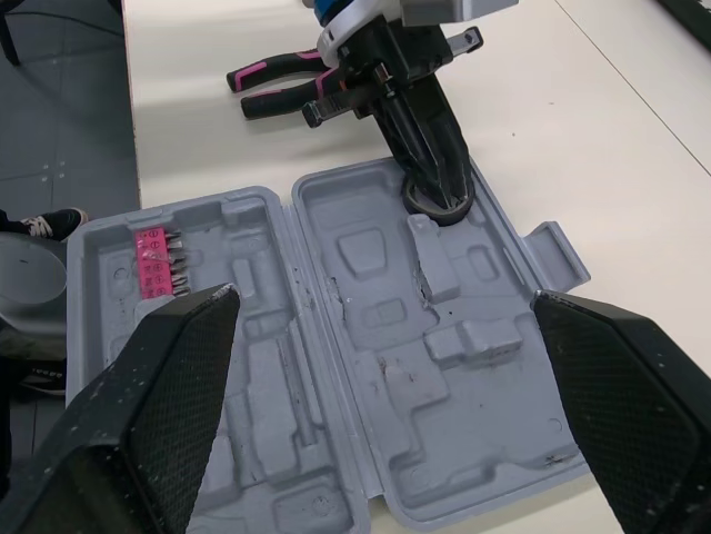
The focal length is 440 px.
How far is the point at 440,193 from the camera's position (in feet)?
0.832

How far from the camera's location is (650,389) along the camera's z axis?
0.064 metres

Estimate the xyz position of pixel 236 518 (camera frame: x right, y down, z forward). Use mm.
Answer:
(-52, 106, 186)

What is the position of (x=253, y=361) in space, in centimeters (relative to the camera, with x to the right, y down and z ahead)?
(-5.1, 4.4, 21.6)

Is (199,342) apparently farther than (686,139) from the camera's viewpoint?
No

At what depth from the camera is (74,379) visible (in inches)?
7.62

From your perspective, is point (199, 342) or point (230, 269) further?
point (230, 269)

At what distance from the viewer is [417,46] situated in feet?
0.720

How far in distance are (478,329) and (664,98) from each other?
11.33 inches

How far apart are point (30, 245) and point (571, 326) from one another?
366 millimetres

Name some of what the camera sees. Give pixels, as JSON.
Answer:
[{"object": "dark ring", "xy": [439, 207]}]

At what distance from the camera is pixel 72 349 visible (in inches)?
7.93

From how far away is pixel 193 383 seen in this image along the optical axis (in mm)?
73

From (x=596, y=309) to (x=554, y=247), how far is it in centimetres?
17.5

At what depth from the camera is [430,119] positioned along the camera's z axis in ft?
0.788

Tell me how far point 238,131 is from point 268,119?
24 mm

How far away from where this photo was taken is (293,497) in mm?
191

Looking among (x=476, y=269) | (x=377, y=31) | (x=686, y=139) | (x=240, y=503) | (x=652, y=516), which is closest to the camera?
(x=652, y=516)
